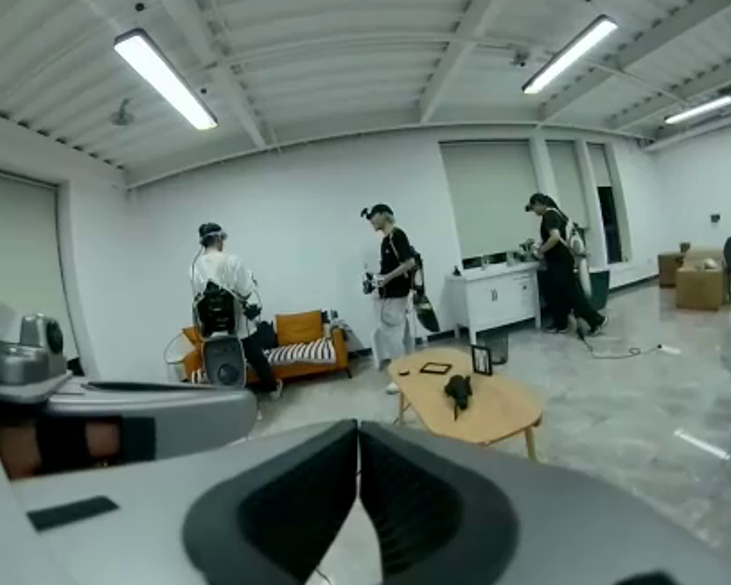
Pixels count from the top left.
What's the distance to the spot at pixel (561, 234) from the camera position? Round it. Answer: 8 feet
Out of the table seen at (507, 411) and the spot at pixel (149, 322), which is closer in? Answer: the table seen at (507, 411)
Please report the distance between the lens and the umbrella seen at (458, 393). Round it. Answer: 3 feet
